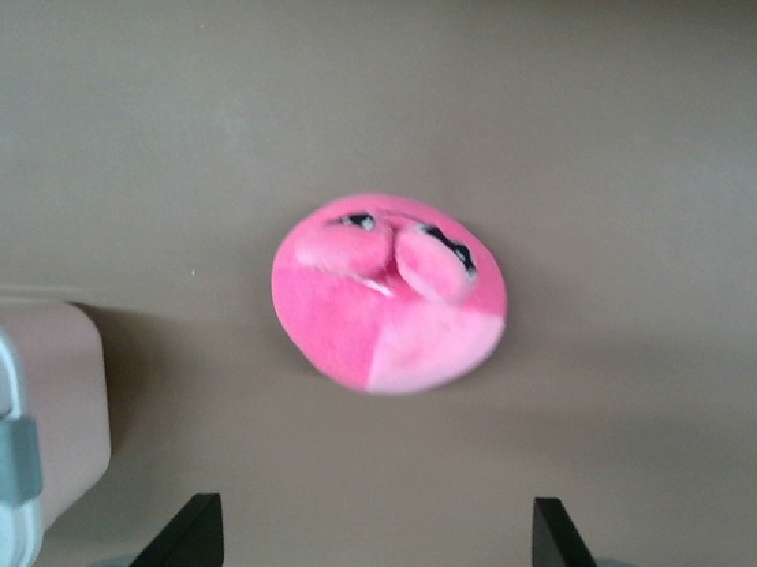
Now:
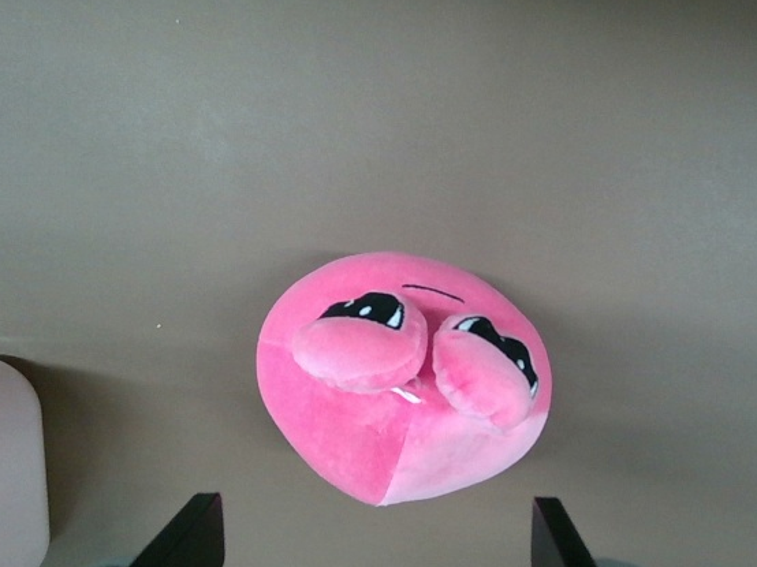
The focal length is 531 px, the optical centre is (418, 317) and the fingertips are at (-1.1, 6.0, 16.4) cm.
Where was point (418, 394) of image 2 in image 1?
[390, 287]
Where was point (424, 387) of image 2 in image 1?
[393, 280]
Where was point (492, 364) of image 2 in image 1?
[436, 251]
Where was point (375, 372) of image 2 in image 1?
[352, 257]
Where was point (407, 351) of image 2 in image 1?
[375, 243]
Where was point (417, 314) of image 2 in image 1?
[385, 225]
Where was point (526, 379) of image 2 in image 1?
[463, 263]
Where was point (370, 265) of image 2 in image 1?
[357, 202]
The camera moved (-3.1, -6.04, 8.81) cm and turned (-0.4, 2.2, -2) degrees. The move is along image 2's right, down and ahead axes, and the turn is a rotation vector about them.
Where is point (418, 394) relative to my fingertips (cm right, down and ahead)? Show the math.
Match in image 1: (390, 287)
Lens distortion: small
Corrected for the turn = (390, 287) rotated by (0.4, -2.2, 2) degrees = (371, 282)
Disparity in y = 282 - 394 = -112 px
Pixels from centre = 282 - 317 = -35 px
Depth = (focal length · move down - pixels from centre · move ahead) / disparity = (531 · (-6.04) - (-35) · 8.81) / (-112) = (-3207.24 - (-308.35)) / (-112) = -2898.89 / (-112) = 25.9 cm
Right of the camera = (x - centre x) · depth / focal length = (418 - 418) · 25.9 / 531 = 0.0 cm
Down from the camera = (y - centre y) · depth / focal length = (394 - 317) · 25.9 / 531 = 3.8 cm
Offset = (right, down, depth) - fingertips = (0.0, 3.8, 25.9) - (-1.1, 6.0, 16.4) = (1.1, -2.2, 9.5) cm
Would closing now pinch that exact spot? no
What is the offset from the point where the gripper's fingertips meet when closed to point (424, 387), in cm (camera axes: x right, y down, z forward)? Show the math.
Match in image 1: (393, 280)
Lens distortion: small
Corrected for the turn = (393, 280) rotated by (0.4, -2.2, 2) degrees = (374, 275)
Disparity in y = 275 - 387 = -112 px
Pixels from centre = 275 - 317 = -42 px
Depth = (focal length · move down - pixels from centre · move ahead) / disparity = (531 · (-6.04) - (-42) · 8.81) / (-112) = (-3207.24 - (-370.02)) / (-112) = -2837.22 / (-112) = 25.3 cm
Right of the camera = (x - centre x) · depth / focal length = (424 - 418) · 25.3 / 531 = 0.3 cm
Down from the camera = (y - centre y) · depth / focal length = (387 - 317) · 25.3 / 531 = 3.3 cm
Offset = (right, down, depth) - fingertips = (0.3, 3.3, 25.3) - (-1.1, 6.0, 16.4) = (1.4, -2.7, 8.9) cm
Would closing now pinch that exact spot? no
